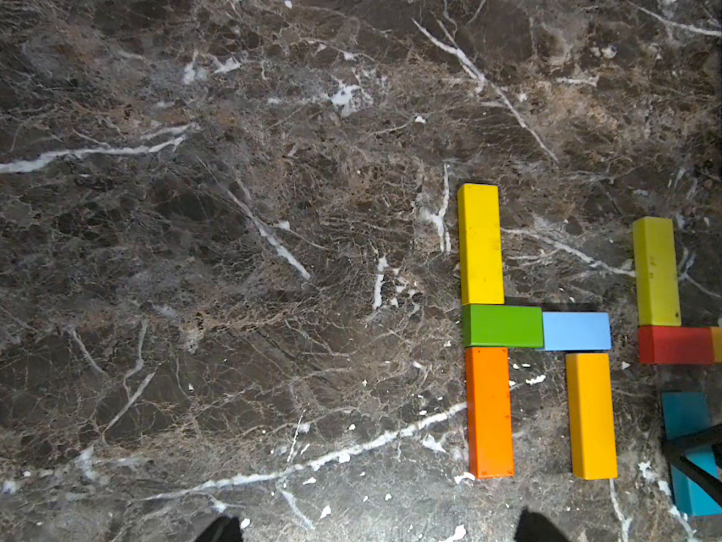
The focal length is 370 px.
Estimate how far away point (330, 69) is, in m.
0.299
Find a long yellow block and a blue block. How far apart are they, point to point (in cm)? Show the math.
Long yellow block: at (652, 230), depth ≈ 32.0 cm
Blue block: at (575, 331), depth ≈ 29.4 cm
Difference in the image plane ≈ 11.5 cm
Depth difference = 32.0 - 29.4 = 2.6 cm
Total distance = √(difference in the image plane² + depth difference²) = √(11.5² + 2.6²) = 11.8 cm
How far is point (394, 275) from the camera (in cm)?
28.8
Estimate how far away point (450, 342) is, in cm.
29.0
